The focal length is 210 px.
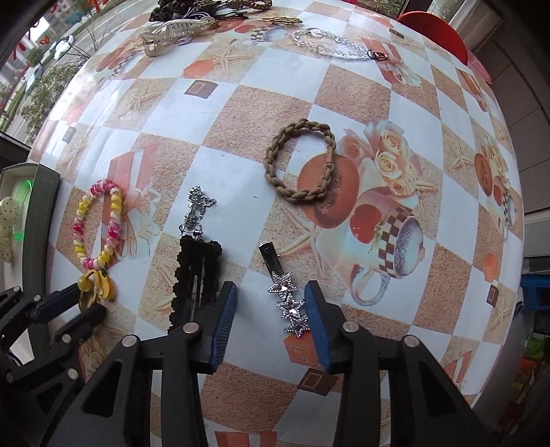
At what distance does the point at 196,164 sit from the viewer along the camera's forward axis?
0.136 m

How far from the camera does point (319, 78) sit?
145 mm

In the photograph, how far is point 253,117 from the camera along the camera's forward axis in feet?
0.459

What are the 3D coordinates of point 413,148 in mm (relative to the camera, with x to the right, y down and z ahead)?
(122, -73, 137)

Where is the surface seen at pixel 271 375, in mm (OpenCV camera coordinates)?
(1, 96, 121)

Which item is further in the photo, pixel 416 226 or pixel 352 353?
pixel 416 226

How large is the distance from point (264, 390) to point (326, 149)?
0.578 feet

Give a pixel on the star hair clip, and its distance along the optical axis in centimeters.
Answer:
(287, 299), 12.5 centimeters

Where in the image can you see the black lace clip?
(197, 275)

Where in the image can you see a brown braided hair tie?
(303, 165)

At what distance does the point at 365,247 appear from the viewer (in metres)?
0.130

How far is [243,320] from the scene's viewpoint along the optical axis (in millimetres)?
126

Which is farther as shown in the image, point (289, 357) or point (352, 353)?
point (289, 357)

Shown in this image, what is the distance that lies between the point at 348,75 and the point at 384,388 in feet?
0.899

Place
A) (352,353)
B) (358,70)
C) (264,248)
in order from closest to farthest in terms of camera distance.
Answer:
(352,353), (264,248), (358,70)

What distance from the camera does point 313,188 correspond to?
0.134 metres

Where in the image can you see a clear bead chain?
[333,44]

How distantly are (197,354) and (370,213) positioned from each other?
130 millimetres

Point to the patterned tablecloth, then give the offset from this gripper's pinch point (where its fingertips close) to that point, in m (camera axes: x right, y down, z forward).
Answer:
(241, 120), offset (-0.022, -0.121, 0.011)

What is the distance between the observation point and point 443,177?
13.5 centimetres

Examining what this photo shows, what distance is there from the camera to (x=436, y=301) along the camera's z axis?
124mm
